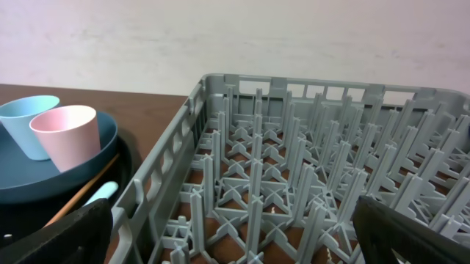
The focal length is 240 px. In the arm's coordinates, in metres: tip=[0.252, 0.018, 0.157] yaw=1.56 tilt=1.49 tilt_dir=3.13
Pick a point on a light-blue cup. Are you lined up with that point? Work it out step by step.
Light-blue cup: pixel (20, 110)
Going straight down, the gripper lands: below the image
Gap right in the image ≈ -0.319 m
Gap up in the image ≈ 0.256 m
Image right, in the arm's axes = (cos(yaw), sin(yaw)) = (cos(1.56), sin(1.56)) = (0.011, 1.000)
Image up, in the arm's axes = (-sin(yaw), cos(yaw)) = (-1.000, 0.011)
Move = gap right · image right + gap up · image up = -0.319 · (0.011, 1.000) + 0.256 · (-1.000, 0.011) = (-0.260, -0.316) m
Target = tip + move = (0.252, 0.018) + (-0.260, -0.316) = (-0.008, -0.298) m
Distance to move = √((-0.260)² + (-0.316)²) = 0.409 m
Lined up (within 0.02 m)? 0.409 ≥ 0.02, so no
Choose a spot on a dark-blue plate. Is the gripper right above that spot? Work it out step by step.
Dark-blue plate: pixel (42, 180)
Going straight down, the gripper lands: below the image
Gap right in the image ≈ -0.218 m
Gap up in the image ≈ 0.142 m
Image right, in the arm's axes = (cos(yaw), sin(yaw)) = (cos(1.56), sin(1.56)) = (0.011, 1.000)
Image up, in the arm's axes = (-sin(yaw), cos(yaw)) = (-1.000, 0.011)
Move = gap right · image right + gap up · image up = -0.218 · (0.011, 1.000) + 0.142 · (-1.000, 0.011) = (-0.144, -0.216) m
Target = tip + move = (0.252, 0.018) + (-0.144, -0.216) = (0.108, -0.198) m
Distance to move = √((-0.144)² + (-0.216)²) = 0.260 m
Lined up (within 0.02 m)? 0.260 ≥ 0.02, so no
